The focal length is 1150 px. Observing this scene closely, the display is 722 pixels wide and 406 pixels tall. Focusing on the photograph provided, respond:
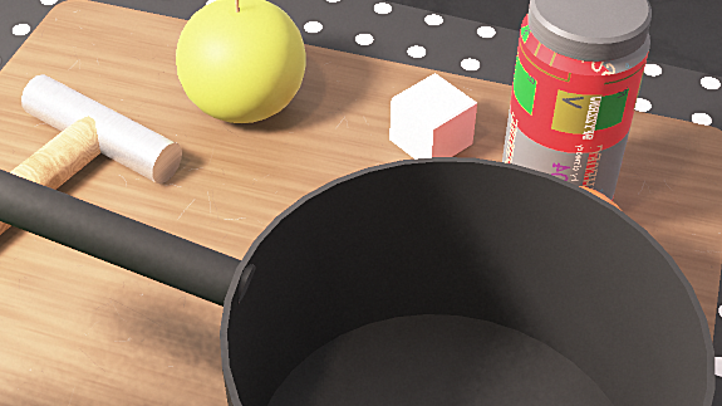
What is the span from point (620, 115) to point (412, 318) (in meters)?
0.153

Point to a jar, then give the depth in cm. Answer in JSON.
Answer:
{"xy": [578, 78], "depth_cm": 57.9}

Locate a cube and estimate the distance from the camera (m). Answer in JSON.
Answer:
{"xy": [432, 120], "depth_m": 0.680}

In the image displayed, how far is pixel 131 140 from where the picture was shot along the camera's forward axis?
26.81 inches

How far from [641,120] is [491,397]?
24.2 cm

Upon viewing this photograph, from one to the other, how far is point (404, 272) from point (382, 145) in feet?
0.468

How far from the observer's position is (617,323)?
556mm

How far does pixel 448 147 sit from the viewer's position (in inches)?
27.59

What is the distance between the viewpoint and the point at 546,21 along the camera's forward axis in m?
0.574

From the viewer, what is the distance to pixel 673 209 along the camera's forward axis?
26.93 inches

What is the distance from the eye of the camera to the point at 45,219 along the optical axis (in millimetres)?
497

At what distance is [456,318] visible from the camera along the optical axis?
61.9 cm

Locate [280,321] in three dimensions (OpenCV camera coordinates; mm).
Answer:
(-39, 57, 557)

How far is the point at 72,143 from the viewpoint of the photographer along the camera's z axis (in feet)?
2.229

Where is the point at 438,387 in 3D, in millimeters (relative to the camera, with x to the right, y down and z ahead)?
(39, 93, 589)

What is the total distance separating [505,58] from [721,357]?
261mm
